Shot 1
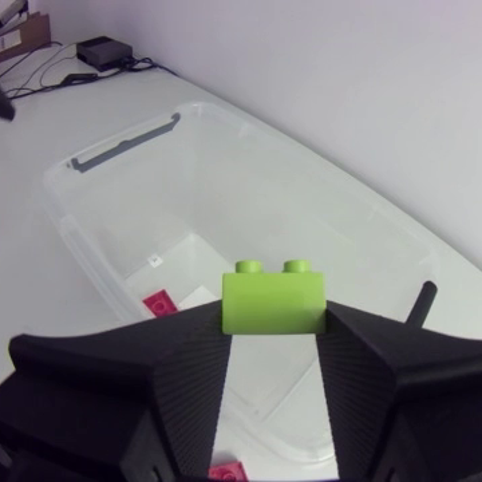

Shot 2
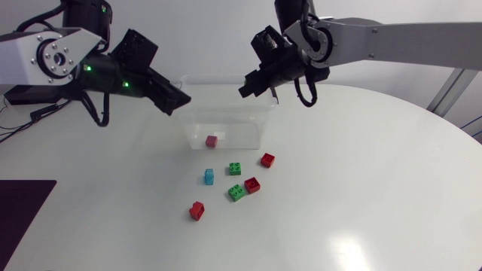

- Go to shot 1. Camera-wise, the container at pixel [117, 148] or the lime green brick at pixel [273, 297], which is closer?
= lime green brick
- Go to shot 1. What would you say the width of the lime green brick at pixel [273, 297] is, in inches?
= 0.7
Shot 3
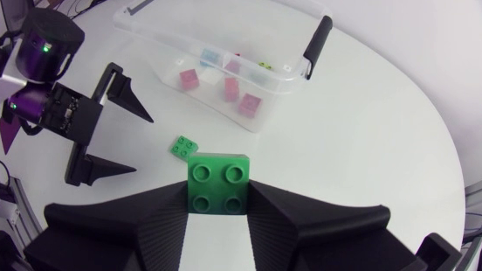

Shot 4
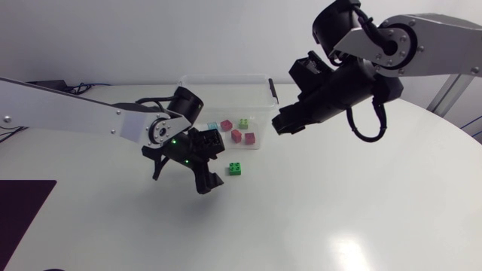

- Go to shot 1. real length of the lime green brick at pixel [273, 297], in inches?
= 1.2
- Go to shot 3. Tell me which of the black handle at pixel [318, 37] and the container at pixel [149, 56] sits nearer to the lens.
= black handle
